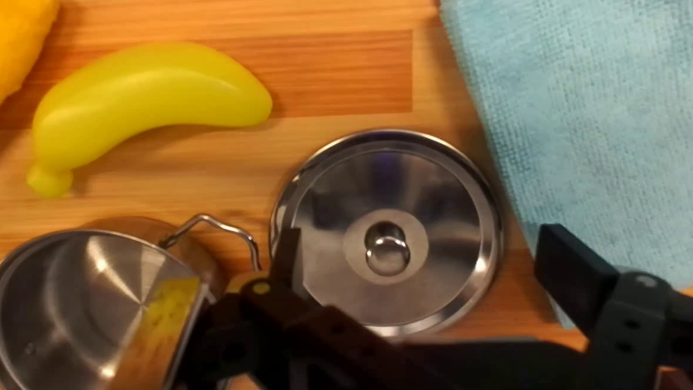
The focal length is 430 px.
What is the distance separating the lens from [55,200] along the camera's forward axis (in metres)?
0.19

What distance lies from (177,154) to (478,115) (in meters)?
0.12

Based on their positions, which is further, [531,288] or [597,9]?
[531,288]

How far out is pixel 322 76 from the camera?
0.554 feet

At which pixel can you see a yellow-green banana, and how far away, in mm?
(147, 92), 151 mm

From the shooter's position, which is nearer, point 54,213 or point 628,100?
point 628,100

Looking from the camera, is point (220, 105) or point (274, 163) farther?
point (274, 163)

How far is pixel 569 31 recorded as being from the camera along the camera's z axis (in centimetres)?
14.9

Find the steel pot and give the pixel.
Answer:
[59, 300]

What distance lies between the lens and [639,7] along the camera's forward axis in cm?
14.4

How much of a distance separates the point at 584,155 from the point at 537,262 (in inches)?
1.68

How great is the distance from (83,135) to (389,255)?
0.13 metres

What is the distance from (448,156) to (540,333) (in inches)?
3.67

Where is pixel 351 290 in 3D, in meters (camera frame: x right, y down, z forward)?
(0.002, 0.042, 0.189)

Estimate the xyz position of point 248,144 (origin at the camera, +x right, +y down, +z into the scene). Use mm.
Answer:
(-40, -21, 177)

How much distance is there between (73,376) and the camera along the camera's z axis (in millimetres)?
196

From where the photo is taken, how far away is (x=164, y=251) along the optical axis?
0.16 meters

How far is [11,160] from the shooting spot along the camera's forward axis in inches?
7.21

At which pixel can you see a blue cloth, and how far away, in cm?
(591, 129), 15.5 cm

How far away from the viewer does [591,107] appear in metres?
0.15

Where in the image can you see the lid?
(386, 252)
